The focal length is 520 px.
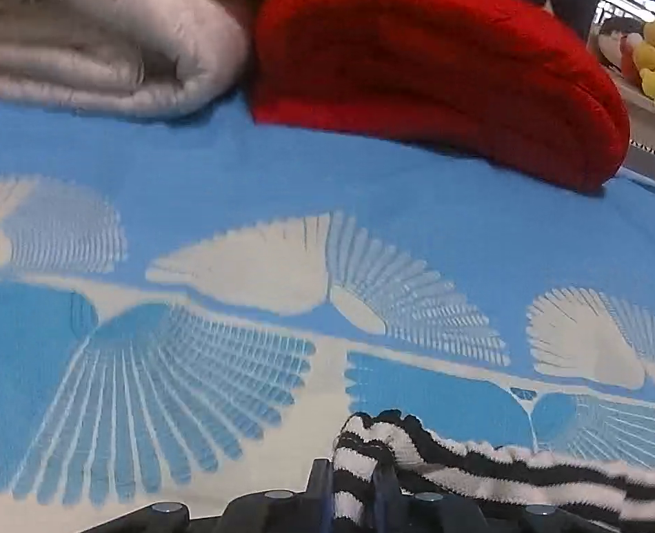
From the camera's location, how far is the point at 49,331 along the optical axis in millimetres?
293

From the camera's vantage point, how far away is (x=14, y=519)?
19.1 centimetres

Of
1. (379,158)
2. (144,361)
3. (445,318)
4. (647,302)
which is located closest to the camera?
(144,361)

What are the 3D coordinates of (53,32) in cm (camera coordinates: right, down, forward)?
(-36.4, -32.5, 56.1)

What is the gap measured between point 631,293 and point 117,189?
54.6 cm

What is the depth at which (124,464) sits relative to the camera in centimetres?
23.2

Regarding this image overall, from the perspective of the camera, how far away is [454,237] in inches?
19.67

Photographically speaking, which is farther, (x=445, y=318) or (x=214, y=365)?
(x=445, y=318)

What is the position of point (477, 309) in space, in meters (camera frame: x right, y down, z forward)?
(0.123, 0.034, 0.406)

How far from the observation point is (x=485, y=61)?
0.599m

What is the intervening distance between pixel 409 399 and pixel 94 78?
55.8 centimetres

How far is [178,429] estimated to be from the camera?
25.8 cm

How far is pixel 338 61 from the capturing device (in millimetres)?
617

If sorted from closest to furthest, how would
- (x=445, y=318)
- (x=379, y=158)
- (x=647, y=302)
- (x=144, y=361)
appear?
(x=144, y=361) → (x=445, y=318) → (x=647, y=302) → (x=379, y=158)

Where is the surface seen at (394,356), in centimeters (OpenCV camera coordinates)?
(4.6, 6.1, 34.0)

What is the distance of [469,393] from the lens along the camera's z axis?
12.82 inches

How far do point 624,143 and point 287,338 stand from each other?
0.638 meters

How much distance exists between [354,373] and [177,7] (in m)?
0.490

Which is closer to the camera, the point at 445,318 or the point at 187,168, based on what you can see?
the point at 445,318

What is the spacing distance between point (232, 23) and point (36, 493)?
0.589 meters

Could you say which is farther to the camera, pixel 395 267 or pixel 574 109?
pixel 574 109

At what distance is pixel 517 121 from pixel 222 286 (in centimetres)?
50.3

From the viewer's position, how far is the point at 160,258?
1.230 feet
